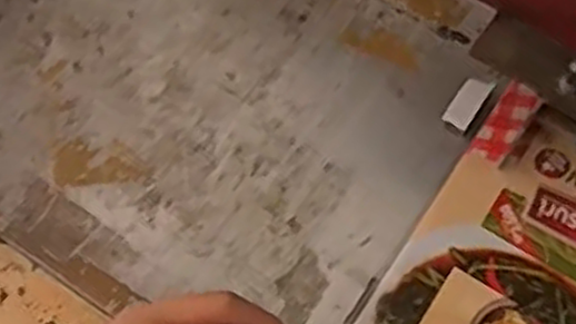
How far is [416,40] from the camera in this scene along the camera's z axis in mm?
402

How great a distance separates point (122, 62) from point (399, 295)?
0.173 meters

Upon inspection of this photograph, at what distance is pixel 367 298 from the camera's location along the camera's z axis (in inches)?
13.38

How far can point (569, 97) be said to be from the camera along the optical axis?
1.109 ft

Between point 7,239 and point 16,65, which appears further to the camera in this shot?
point 16,65

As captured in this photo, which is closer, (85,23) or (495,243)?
(495,243)

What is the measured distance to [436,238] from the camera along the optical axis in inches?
13.88

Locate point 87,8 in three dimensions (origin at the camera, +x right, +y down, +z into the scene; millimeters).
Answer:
(-101, -77, 409)

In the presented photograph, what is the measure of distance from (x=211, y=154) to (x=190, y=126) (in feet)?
0.058

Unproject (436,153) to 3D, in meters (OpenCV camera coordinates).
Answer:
(0.067, -0.004, 0.374)

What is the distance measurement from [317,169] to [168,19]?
0.360 ft

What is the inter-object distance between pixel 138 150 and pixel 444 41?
0.512ft

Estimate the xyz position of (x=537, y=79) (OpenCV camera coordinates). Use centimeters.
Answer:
(10.3, -3.4, 34.3)

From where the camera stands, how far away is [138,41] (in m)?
0.400

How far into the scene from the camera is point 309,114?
38.3 cm

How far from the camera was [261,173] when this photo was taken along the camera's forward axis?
37.0 cm

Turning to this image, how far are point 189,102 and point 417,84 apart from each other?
0.355 feet

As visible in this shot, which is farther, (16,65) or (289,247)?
(16,65)

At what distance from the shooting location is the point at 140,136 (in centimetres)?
37.9

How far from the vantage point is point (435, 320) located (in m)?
0.338

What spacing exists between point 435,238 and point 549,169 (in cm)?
6.2
